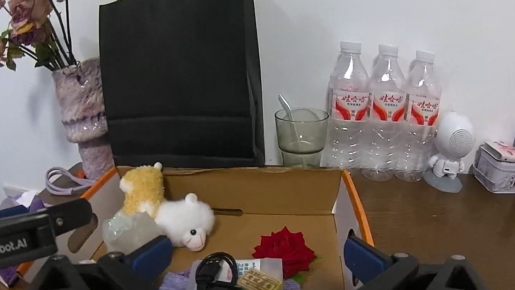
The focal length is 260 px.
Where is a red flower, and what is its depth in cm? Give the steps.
Location: (284, 244)
Endpoints: (264, 236), (309, 267)
Apparent size = sqrt((309 - 264)^2 + (267 - 236)^2) = 55 px
Physical size ≈ 5.9 cm
Distance from the camera = focal length * physical size / apparent size = 260 * 5.9 / 55 = 27.9 cm
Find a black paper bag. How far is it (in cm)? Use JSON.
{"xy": [182, 82], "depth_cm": 34.8}
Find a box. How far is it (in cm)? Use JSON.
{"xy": [253, 202], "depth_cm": 35.5}
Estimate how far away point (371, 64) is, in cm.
38.5
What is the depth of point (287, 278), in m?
0.254
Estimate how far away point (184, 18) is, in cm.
30.8
